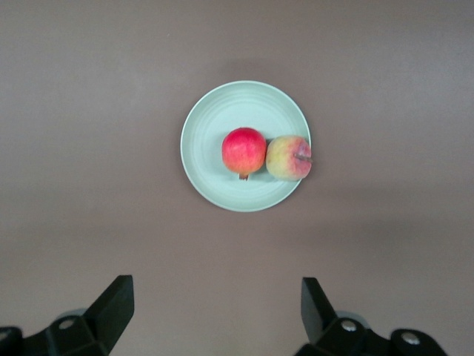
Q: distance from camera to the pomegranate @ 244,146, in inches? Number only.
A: 17.8
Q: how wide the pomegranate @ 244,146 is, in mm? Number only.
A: 77
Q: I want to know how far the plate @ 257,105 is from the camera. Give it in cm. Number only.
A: 50.0
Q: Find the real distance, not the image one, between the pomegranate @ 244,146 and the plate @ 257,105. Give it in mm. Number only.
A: 93
